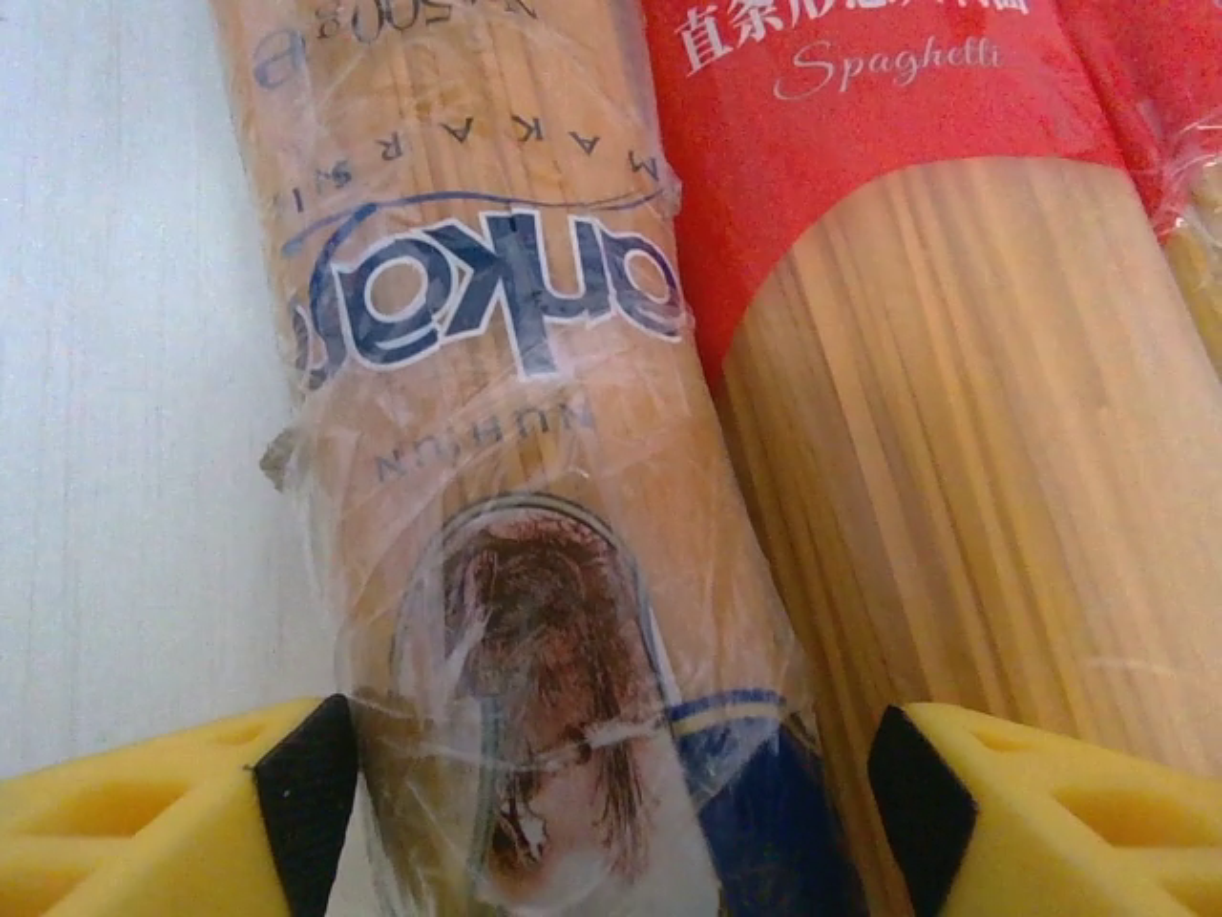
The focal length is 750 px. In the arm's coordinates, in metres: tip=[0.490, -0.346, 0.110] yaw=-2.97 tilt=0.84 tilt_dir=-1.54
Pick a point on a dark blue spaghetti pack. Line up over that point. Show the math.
Dark blue spaghetti pack: pixel (497, 440)
Where the gripper would land: (619, 692)
Offset right in the picture ≈ -0.017 m
Offset up in the picture ≈ 0.028 m
Picture right, in the arm's axes = (cos(yaw), sin(yaw)) = (cos(-2.97), sin(-2.97)) = (-0.985, -0.171)
Picture up, in the arm's axes = (-sin(yaw), cos(yaw)) = (0.171, -0.985)
Move = offset right · picture right + offset up · picture up = -0.017 · (-0.985, -0.171) + 0.028 · (0.171, -0.985) = (0.022, -0.025) m
Goal = tip + move = (0.490, -0.346) + (0.022, -0.025) = (0.512, -0.371) m
Length of the move = √(0.022² + (-0.025)²) = 0.033 m
Lined up already (within 0.02 m)? 0.033 ≥ 0.02, so no
